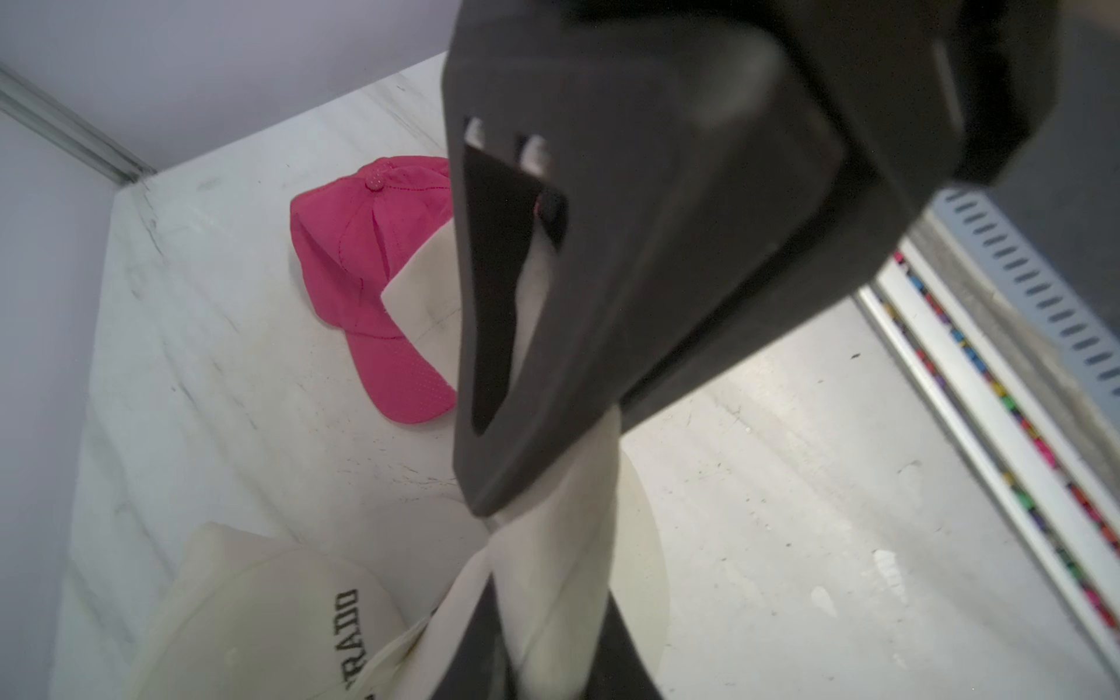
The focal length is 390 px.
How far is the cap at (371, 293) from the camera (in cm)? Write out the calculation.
True size ≈ 21.1 cm
Endpoints: (370, 163), (373, 403)
Size in pixels = √((373 - 370)² + (403 - 163)²) = 240 px
Distance from the camera = focal length · true size / size in pixels = 390 · 21.1 / 240 = 34.3 cm
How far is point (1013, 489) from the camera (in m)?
0.26
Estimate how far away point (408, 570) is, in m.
0.30
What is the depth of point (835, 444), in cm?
28.3
